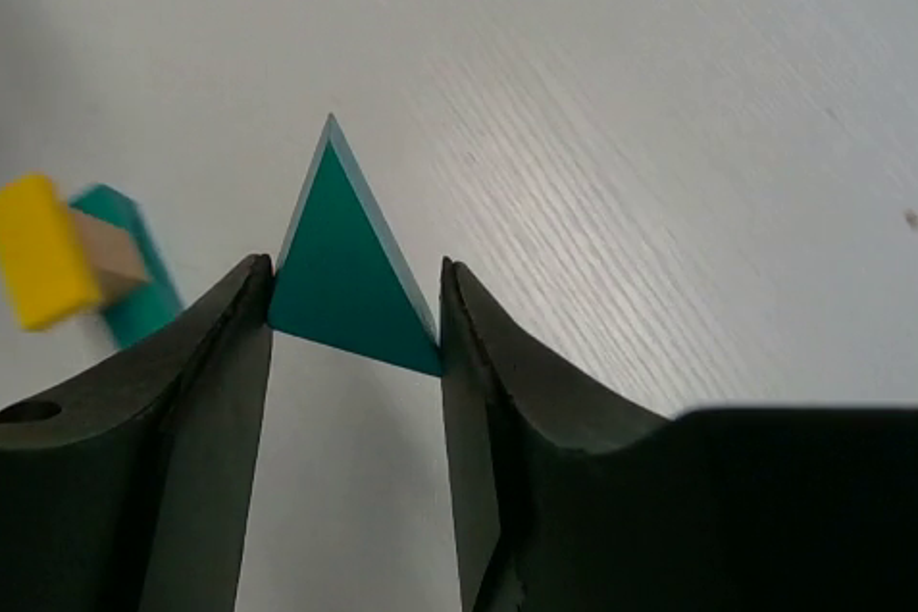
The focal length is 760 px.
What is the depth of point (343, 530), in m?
0.312
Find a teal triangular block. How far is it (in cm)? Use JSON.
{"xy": [349, 297], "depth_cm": 13.1}
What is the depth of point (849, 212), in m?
0.315
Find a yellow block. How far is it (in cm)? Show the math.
Pixel: (33, 239)
Edge pixels: (11, 183), (65, 317)
Size in pixels = √((65 - 11)² + (317 - 183)²) = 144 px
True size ≈ 5.0 cm
Depth = focal length × true size / size in pixels = 760 × 5.0 / 144 = 26.4 cm
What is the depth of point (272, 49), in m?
0.363
